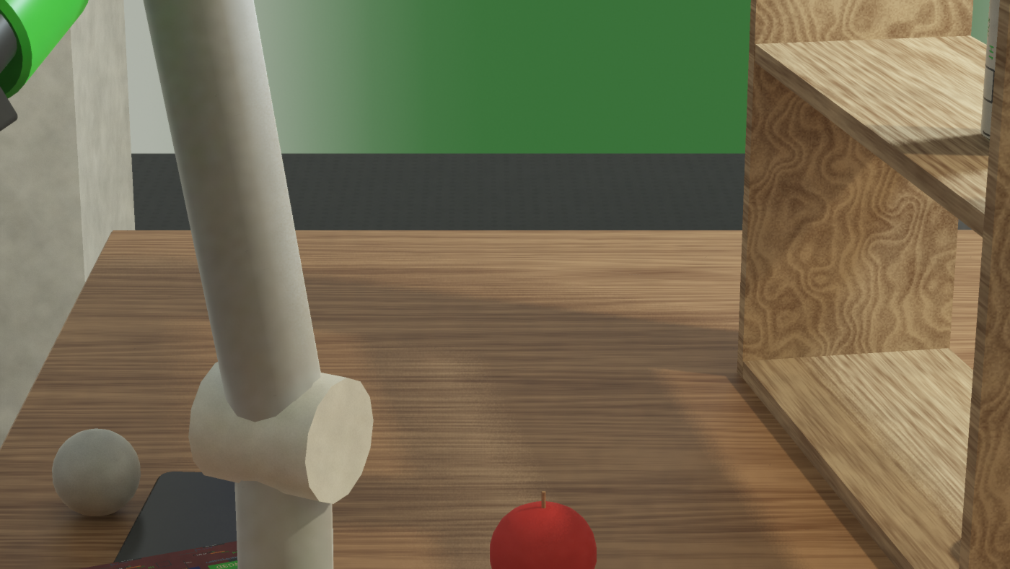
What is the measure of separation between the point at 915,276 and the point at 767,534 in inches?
13.68

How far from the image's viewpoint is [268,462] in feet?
3.94

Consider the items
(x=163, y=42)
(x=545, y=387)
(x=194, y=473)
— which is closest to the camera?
(x=163, y=42)

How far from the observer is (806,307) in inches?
68.09

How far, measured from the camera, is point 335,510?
150.2 cm

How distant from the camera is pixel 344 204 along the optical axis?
5519 millimetres

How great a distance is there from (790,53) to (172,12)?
0.65 m

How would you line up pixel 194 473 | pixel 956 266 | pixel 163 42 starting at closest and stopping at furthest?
pixel 163 42, pixel 194 473, pixel 956 266

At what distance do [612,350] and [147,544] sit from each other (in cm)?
48.8

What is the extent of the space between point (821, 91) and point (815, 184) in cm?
18.9

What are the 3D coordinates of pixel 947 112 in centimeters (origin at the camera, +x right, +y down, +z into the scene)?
(28.3, -11.0, 146.7)

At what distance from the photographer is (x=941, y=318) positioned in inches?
69.04

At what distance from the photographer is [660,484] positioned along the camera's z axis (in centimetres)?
154.6

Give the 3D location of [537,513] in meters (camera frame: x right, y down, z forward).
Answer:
(0.019, 0.135, 1.357)

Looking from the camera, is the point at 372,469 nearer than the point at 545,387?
Yes

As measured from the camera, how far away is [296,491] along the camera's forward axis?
1.21 meters

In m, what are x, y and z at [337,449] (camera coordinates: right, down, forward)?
(-0.088, 0.087, 1.215)

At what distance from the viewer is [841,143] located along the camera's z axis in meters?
1.69

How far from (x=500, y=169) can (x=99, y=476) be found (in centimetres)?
439.0

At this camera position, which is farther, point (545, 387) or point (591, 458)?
point (545, 387)

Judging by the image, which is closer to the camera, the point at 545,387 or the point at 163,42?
the point at 163,42

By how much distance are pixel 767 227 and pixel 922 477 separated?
0.26m

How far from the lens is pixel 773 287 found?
5.641 feet
